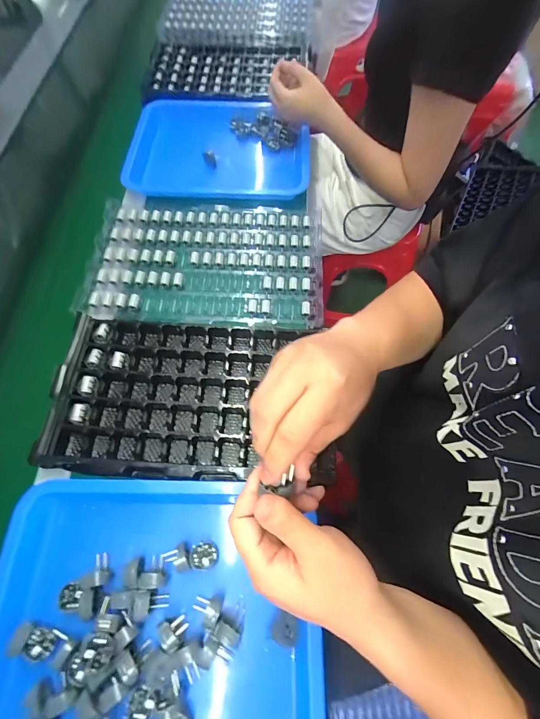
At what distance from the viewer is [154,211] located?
21.81 inches

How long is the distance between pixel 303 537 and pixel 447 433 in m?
0.167

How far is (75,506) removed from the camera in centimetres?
37.9

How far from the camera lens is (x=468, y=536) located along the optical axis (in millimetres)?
256

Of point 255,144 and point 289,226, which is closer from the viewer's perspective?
point 289,226

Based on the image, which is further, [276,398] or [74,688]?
[74,688]

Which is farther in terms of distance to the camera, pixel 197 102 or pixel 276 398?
pixel 197 102

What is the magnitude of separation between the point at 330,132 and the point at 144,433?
0.620 metres

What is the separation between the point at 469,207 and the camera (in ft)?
3.130

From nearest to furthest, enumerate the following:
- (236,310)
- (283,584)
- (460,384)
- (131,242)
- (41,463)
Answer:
(283,584), (460,384), (41,463), (236,310), (131,242)

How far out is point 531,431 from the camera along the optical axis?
23.1 centimetres

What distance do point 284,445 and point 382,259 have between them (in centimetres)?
87.7

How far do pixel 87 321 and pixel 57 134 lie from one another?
178.8 cm

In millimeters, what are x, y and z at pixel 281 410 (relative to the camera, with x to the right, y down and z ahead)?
(8, 35, 220)

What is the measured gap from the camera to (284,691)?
13.25 inches

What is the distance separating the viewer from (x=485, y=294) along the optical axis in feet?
0.960

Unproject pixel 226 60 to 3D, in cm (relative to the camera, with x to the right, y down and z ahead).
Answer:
(-10.1, -68.9, 74.0)

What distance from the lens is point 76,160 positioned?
5.330ft

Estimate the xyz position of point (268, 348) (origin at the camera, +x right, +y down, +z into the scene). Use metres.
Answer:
(-0.003, -0.016, 0.476)

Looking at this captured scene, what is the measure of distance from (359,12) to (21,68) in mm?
1429

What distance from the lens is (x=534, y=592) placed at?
0.204 metres

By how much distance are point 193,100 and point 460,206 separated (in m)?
0.795

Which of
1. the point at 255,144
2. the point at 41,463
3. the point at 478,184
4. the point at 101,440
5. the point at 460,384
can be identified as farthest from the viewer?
the point at 478,184
